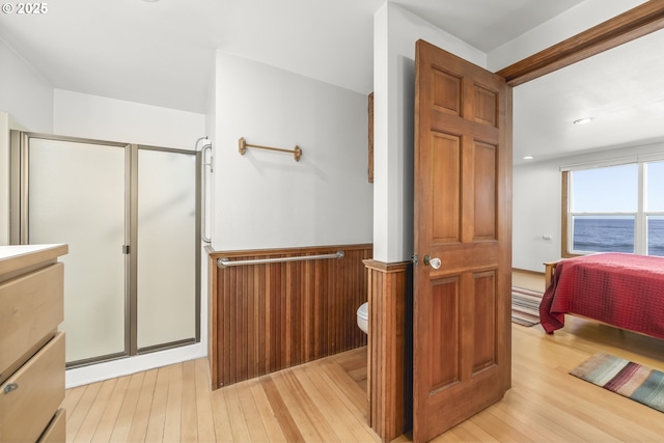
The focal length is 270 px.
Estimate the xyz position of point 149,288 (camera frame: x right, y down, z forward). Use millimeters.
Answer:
(-1561, 578, 2355)

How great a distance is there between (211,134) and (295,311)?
155cm

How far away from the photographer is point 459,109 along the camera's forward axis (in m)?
1.50

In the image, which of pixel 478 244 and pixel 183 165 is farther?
pixel 183 165

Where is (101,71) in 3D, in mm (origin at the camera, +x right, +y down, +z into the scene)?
(-1720, -1121, 2047)

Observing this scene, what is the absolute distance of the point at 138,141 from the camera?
8.33 feet

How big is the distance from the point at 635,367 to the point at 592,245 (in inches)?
149

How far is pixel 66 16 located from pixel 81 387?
235 cm

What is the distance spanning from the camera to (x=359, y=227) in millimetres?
2469

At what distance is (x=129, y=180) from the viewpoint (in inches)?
89.4

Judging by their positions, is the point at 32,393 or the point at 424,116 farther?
the point at 424,116

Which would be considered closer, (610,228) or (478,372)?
(478,372)

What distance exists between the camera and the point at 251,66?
198cm

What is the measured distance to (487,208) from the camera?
5.34 ft

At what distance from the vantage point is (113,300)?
2.22 meters

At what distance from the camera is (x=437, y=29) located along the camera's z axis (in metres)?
1.64

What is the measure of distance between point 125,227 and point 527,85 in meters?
3.74

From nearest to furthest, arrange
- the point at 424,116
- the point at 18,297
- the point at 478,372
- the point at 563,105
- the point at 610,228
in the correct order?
the point at 18,297
the point at 424,116
the point at 478,372
the point at 563,105
the point at 610,228

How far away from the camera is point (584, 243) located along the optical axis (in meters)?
5.12

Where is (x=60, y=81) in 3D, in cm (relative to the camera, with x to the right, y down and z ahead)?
(-215, -111, 218)

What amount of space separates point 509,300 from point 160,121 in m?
3.26

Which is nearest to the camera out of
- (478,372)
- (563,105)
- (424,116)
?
(424,116)

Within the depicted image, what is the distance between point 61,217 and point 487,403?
3189 millimetres
